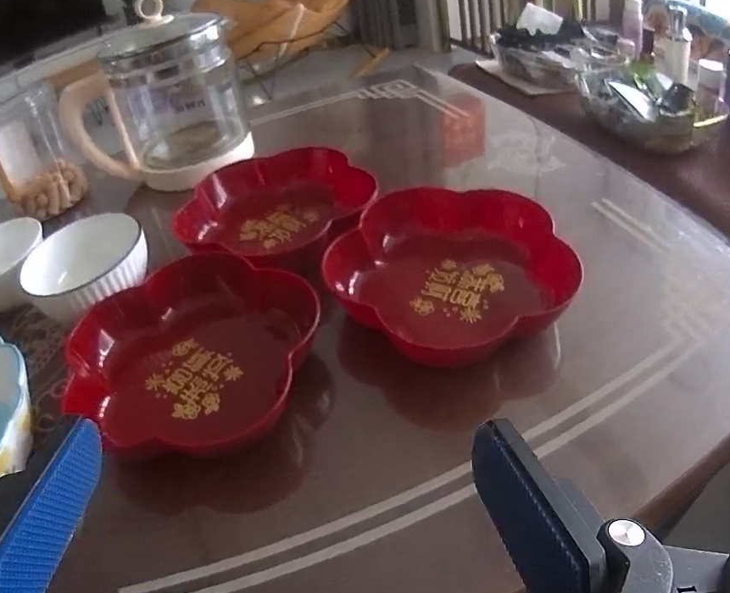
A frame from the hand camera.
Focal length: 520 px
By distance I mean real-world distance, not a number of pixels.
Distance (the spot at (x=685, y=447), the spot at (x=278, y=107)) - 66.8 cm
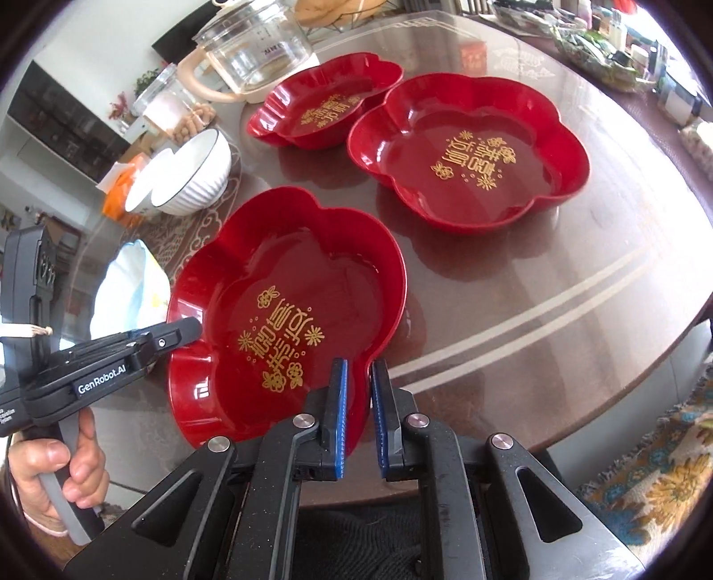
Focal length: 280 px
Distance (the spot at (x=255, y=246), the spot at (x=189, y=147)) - 21.4 cm
